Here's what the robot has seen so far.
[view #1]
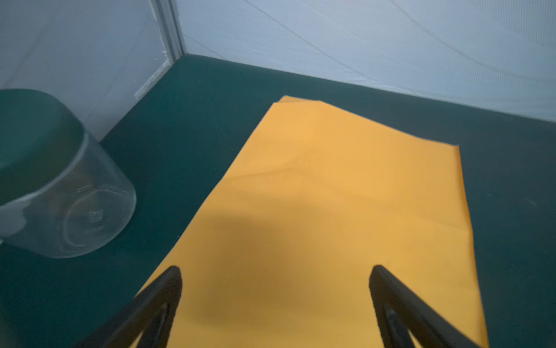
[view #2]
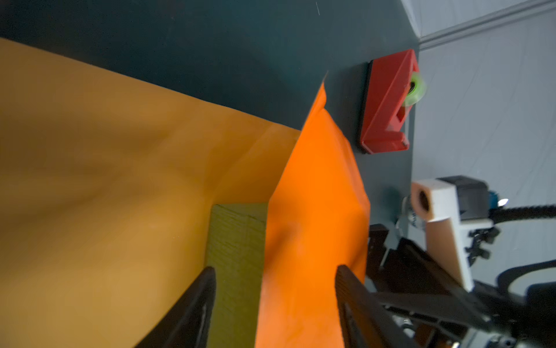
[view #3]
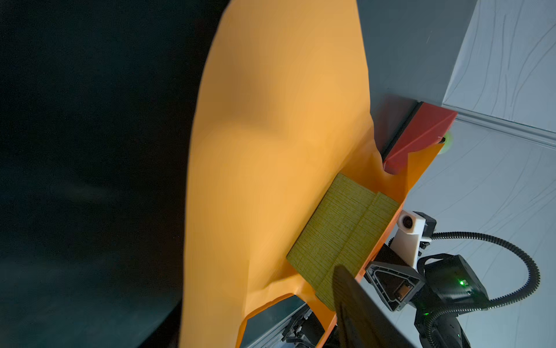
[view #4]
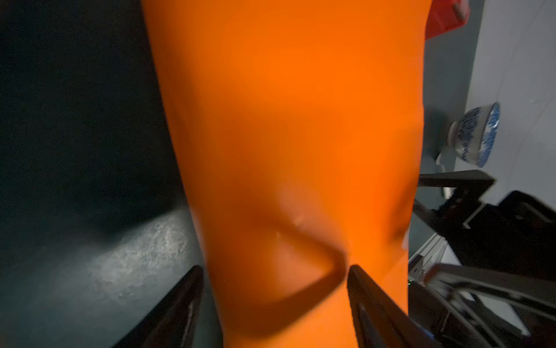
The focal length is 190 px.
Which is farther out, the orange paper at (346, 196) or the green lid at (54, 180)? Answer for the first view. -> I'd go with the orange paper.
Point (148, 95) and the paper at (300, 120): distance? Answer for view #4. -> About 8.8 cm.
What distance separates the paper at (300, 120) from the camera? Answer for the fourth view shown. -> Roughly 6.7 cm from the viewpoint.
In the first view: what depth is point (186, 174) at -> Close to 23.4 cm.
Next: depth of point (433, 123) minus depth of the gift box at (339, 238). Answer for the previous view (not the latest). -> It's 14.7 cm deeper.
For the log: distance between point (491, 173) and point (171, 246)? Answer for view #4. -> ~70.8 cm
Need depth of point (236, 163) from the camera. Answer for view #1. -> 24.9 cm or so.
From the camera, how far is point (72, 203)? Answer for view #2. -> That's 10.1 cm.
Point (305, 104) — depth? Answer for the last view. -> Somewhere near 6.6 cm.
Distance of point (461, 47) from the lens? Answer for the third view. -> Maybe 49.2 cm.
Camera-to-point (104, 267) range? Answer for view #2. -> 11.1 cm.
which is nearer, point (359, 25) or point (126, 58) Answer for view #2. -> Closer: point (126, 58)
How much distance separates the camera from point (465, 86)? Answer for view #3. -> I'd say 59.8 cm.
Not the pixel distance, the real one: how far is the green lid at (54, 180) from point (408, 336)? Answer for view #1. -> Roughly 20.3 cm in a straight line.
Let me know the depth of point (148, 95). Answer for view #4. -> Somewhere near 10.4 cm.
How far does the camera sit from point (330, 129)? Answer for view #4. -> Roughly 7.4 cm.
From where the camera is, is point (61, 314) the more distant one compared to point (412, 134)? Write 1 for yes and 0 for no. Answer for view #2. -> 0
